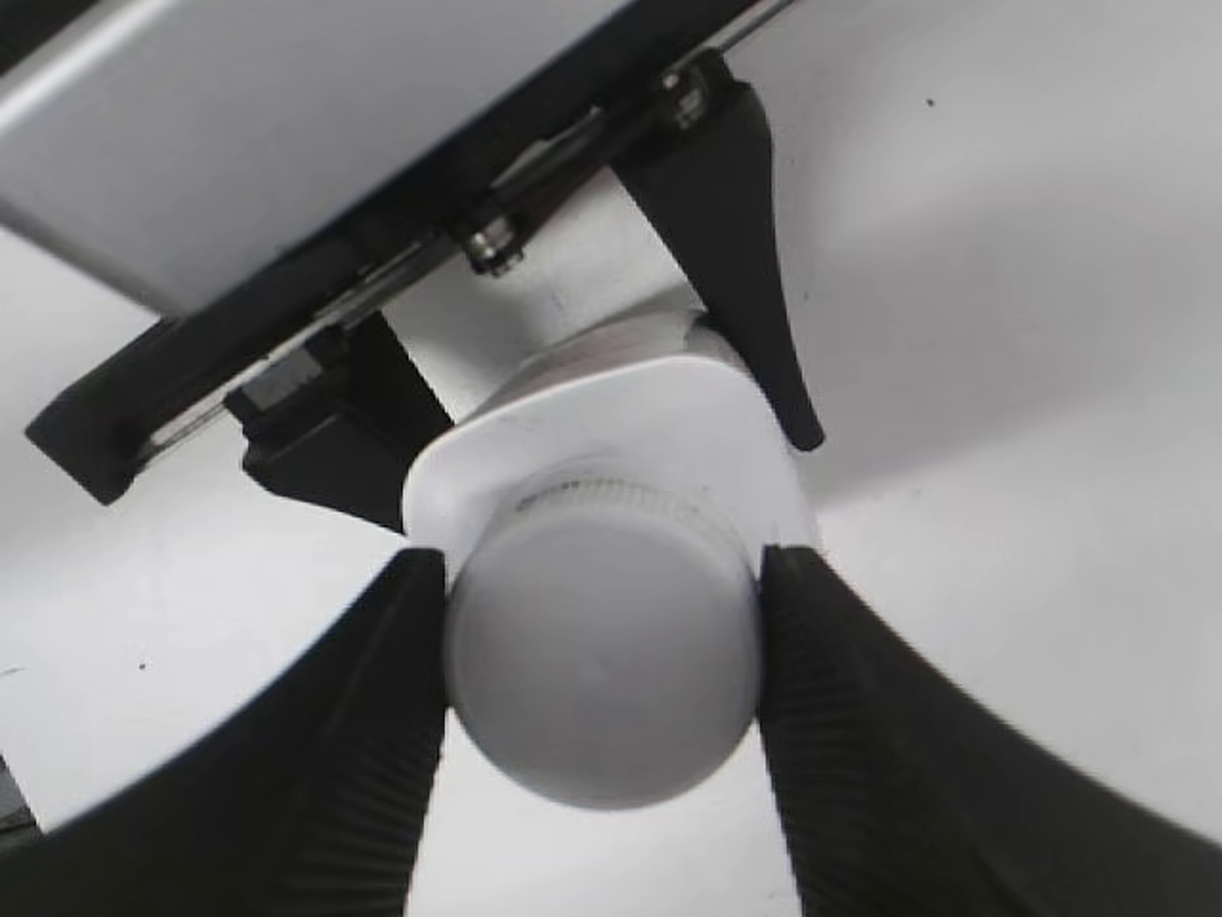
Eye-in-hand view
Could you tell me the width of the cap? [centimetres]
3.3 centimeters
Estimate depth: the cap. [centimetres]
9.8 centimeters
